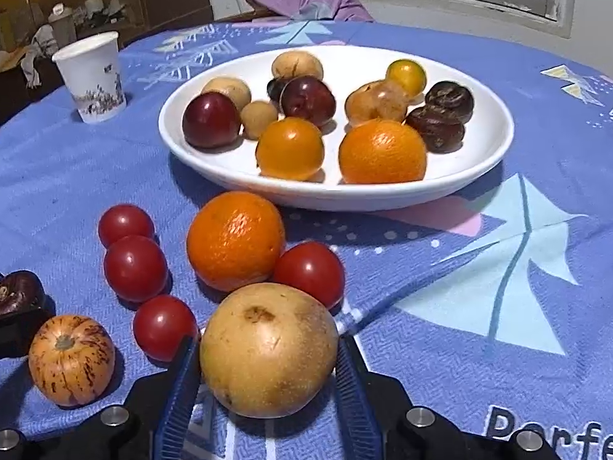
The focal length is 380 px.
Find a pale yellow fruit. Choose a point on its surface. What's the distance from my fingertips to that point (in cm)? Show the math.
Where the fingertips would meet: at (273, 353), depth: about 12.9 cm
Pale yellow fruit: at (268, 341), depth: about 10.4 cm
Ahead = object depth - fingertip depth = 10.4 - 12.9 = -2.5 cm
Right of the fingertips: about -0.1 cm
Down from the fingertips: about -1.1 cm
Straight-line distance = sqrt(ahead^2 + right^2 + down^2) = sqrt((-2.5)^2 + (-0.1)^2 + (-1.1)^2) = 2.7 cm
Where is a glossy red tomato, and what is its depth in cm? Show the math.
Location: (309, 266)
Edges: (282, 254), (344, 286)
Size in the image = sqrt((344 - 282)^2 + (286 - 254)^2) = 70 px
Physical size: about 2.9 cm
Depth = focal length * physical size / size in the image = 380 * 2.9 / 70 = 15.7 cm
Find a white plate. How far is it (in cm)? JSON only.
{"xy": [351, 66], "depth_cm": 33.2}
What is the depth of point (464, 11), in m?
1.004
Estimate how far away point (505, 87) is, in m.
0.339
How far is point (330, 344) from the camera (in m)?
0.111
